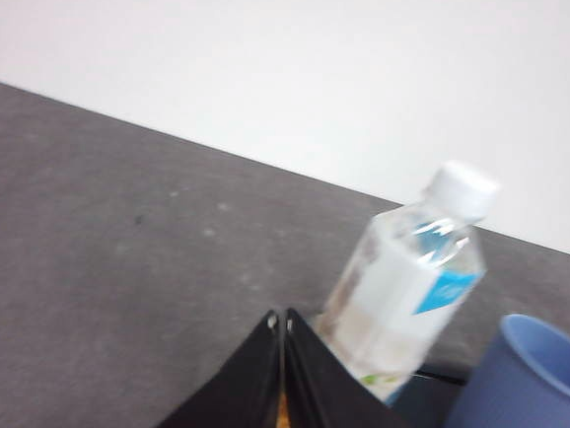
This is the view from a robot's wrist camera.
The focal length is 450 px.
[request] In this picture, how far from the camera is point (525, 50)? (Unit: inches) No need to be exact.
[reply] approx. 28 in
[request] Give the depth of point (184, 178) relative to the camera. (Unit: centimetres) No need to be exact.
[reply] approx. 60 cm
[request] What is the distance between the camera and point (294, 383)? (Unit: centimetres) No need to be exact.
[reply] approx. 10 cm
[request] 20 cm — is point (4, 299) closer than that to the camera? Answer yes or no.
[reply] no
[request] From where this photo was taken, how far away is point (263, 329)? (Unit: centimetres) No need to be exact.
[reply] approx. 11 cm
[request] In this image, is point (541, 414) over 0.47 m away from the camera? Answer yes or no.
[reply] no
